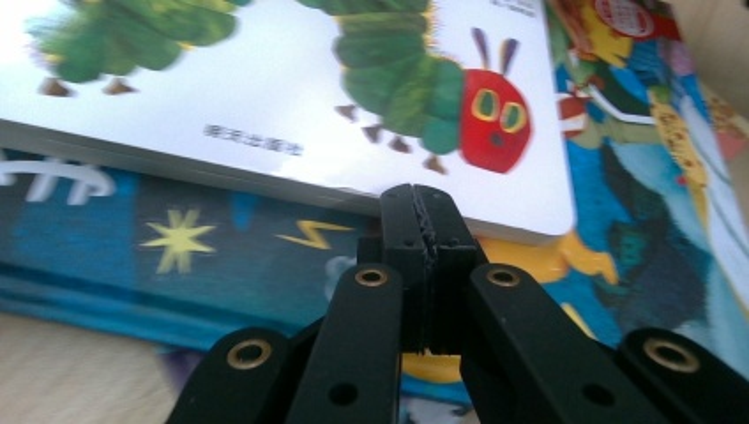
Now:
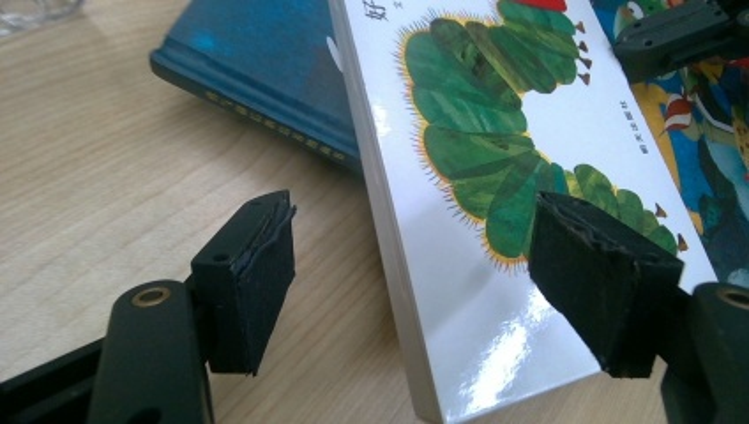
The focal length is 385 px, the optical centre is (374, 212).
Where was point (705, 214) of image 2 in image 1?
[618, 250]
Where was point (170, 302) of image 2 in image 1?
on the gripper
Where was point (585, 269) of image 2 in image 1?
on the gripper
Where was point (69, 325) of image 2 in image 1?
out of view
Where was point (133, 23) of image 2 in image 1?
out of view
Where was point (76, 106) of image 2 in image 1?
out of view
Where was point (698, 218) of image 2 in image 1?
[607, 259]
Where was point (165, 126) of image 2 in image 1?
out of view
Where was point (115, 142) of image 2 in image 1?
out of view
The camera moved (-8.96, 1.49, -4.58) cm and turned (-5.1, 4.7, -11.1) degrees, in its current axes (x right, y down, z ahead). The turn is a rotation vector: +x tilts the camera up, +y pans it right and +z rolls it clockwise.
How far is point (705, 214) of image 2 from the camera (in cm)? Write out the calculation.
Same point in image 1: (618, 250)
Lens distortion: small
With the camera's turn undone = (618, 250) rotated by (5.1, -4.7, 11.1) degrees = (566, 256)
Shift in x = 566 - 705 = -139 px
Pixels from centre = 566 - 374 = 192 px
Depth = (focal length × move right - pixels from centre × move ahead) / shift = (385 × (-8.96) - 192 × (-4.58)) / (-139) = (-3449.6 - (-879.36)) / (-139) = -2570.24 / (-139) = 18.5 cm
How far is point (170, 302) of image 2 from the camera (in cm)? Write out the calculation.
Same point in image 1: it moves with the camera, so can't triangulate
Estimated depth ≈ 6.4 cm
